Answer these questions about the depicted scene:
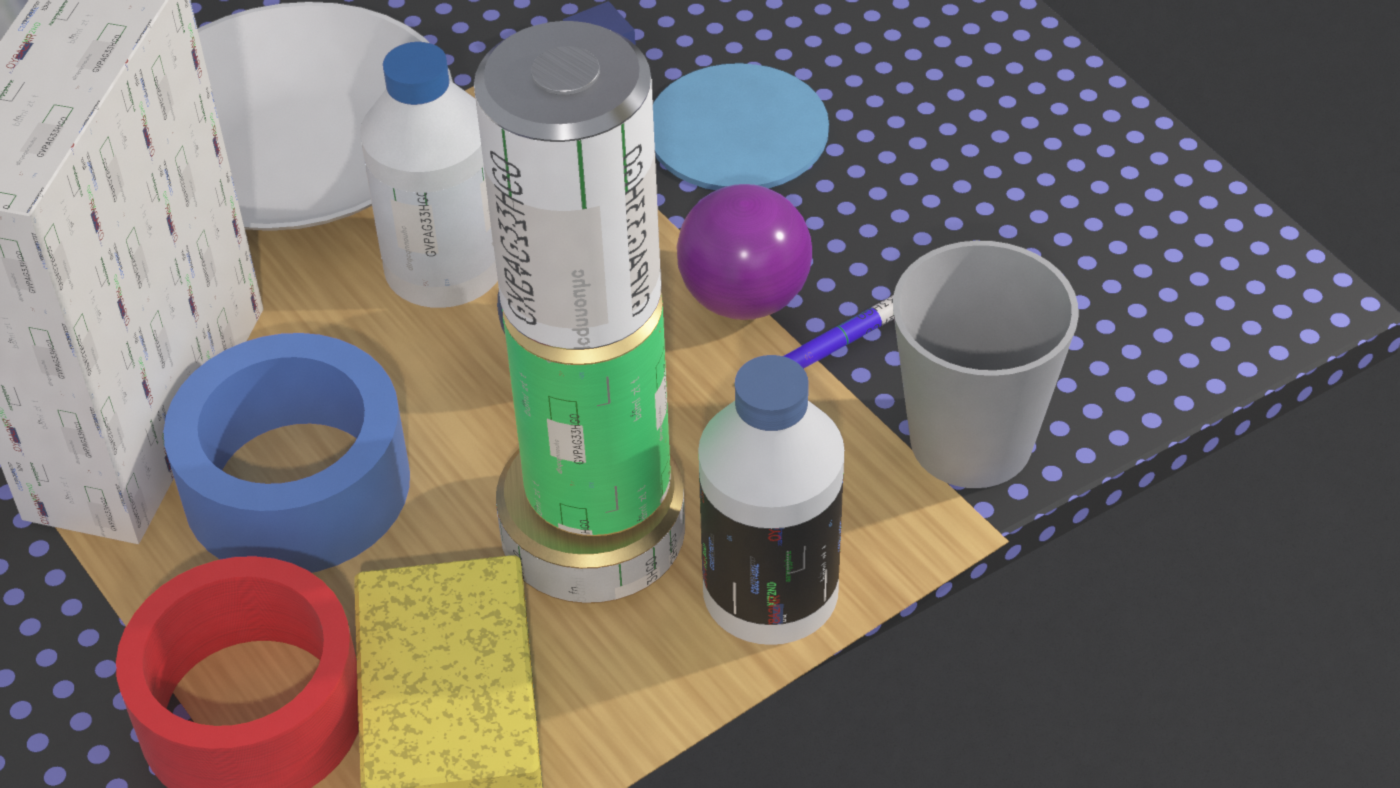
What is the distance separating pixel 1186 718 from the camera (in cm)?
171.1

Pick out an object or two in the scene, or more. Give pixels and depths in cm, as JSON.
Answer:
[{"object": "ball", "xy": [744, 251], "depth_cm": 111.3}, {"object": "can", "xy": [593, 429], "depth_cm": 97.1}]

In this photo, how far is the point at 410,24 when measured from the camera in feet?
4.32

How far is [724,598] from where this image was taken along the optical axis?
1020 millimetres

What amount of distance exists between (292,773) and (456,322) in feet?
0.91

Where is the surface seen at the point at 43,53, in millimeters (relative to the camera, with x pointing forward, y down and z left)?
(979, -143, 276)

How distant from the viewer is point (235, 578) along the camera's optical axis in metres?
1.00

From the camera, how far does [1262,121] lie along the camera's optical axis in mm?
2131

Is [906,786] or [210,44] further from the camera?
[906,786]

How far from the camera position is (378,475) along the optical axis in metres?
1.05

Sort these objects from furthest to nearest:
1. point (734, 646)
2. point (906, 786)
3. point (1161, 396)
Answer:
1. point (906, 786)
2. point (1161, 396)
3. point (734, 646)

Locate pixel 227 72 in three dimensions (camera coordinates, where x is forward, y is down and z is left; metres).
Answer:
(1.273, -0.176, 0.258)

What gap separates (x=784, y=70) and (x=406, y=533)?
368 mm

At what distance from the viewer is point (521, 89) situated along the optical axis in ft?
2.82

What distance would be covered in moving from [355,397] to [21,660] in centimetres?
19.0

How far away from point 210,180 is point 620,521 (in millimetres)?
254

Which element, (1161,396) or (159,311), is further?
(1161,396)

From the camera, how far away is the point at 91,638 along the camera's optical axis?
1.04 m
